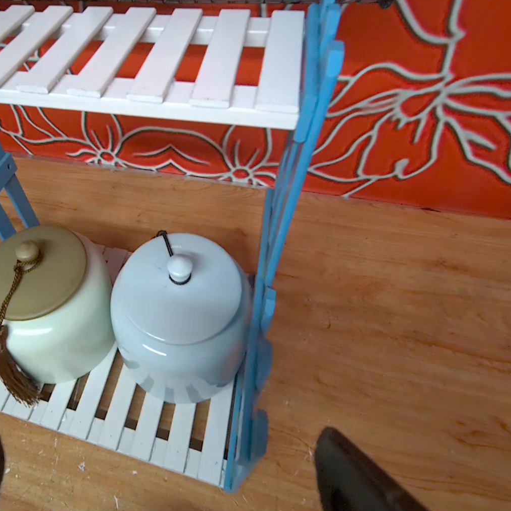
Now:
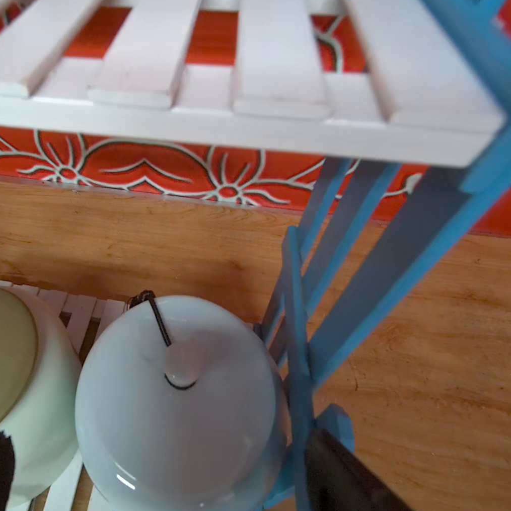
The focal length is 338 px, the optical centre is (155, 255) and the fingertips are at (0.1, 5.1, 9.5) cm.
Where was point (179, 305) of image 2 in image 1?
[183, 238]
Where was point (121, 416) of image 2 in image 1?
[140, 300]
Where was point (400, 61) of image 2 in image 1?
[271, 79]
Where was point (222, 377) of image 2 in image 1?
[206, 277]
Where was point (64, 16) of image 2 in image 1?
[117, 50]
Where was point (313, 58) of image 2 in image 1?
[232, 76]
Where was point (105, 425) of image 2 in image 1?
[130, 304]
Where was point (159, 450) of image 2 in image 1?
[163, 318]
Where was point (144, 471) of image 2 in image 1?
[153, 329]
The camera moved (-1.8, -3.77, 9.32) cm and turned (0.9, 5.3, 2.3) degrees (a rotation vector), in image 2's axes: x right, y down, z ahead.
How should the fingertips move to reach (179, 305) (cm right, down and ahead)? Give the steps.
Match in image 1: (183, 238)
Lens distortion: small, but non-square pixels can throw off triangulation
Depth by eye ≈ 20.0 cm
Right of the camera ≈ 1.4 cm
Down from the camera ≈ 2.7 cm
From the fingertips = (right, down, depth) - fingertips = (1.4, 2.7, 20.0) - (0.1, 5.1, 9.5) = (1.3, -2.4, 10.5) cm
Is that point where the fingertips would close? no
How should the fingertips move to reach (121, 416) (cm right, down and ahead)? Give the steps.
Match in image 1: (140, 300)
Lens distortion: small
Corrected for the turn = (140, 300) rotated by (-0.9, -5.3, -2.3) degrees = (110, 307)
Disparity in y = 307 - 416 = -109 px
Pixels from centre = 307 - 255 = 52 px
Depth = (focal length * move down - pixels from centre * move ahead) / disparity = (338 * (-3.77) - 52 * 9.32) / (-109) = (-1274.26 - 484.64) / (-109) = -1758.9 / (-109) = 16.1 cm
Right of the camera ≈ -1.6 cm
Down from the camera ≈ 7.1 cm
From the fingertips = (right, down, depth) - fingertips = (-1.6, 7.1, 16.1) - (0.1, 5.1, 9.5) = (-1.7, 2.0, 6.6) cm
Is that point where the fingertips would close? no
